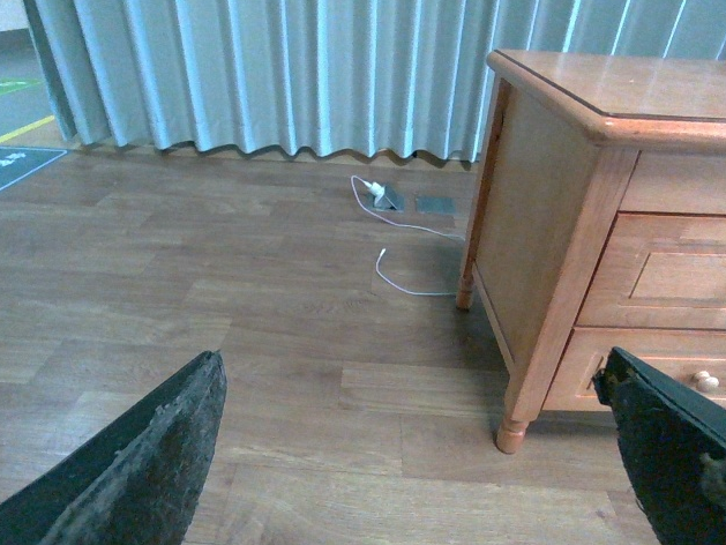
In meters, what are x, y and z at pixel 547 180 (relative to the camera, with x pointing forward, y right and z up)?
(0.545, 0.219, 0.109)

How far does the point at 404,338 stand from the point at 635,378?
85.3cm

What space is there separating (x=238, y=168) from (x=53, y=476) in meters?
1.723

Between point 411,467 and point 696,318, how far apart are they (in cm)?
42.5

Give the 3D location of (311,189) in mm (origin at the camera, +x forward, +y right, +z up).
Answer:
(1542, -173, 275)

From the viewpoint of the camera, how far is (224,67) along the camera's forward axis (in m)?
1.614

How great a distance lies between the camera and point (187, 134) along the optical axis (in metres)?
1.753

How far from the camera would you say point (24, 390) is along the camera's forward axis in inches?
30.86

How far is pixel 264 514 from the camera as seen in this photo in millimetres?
616

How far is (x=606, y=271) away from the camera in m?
0.498

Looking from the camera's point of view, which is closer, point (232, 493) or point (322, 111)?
point (232, 493)

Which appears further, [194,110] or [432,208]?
[194,110]

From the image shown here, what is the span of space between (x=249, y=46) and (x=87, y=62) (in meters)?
0.588

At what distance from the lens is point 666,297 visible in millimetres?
517

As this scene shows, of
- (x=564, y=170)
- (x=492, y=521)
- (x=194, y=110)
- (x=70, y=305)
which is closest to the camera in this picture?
(x=564, y=170)

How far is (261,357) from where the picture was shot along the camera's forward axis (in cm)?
87.5

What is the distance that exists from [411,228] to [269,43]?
2.743ft

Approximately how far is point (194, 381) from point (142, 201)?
1.511 metres

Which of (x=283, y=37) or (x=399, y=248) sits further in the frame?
(x=283, y=37)

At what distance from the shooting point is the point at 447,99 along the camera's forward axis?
167.2 cm

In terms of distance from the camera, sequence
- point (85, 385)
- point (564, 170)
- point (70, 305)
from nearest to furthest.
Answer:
point (564, 170) → point (85, 385) → point (70, 305)

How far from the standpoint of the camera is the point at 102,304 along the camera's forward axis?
992mm

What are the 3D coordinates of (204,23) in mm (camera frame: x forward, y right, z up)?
(1534, -527, 830)
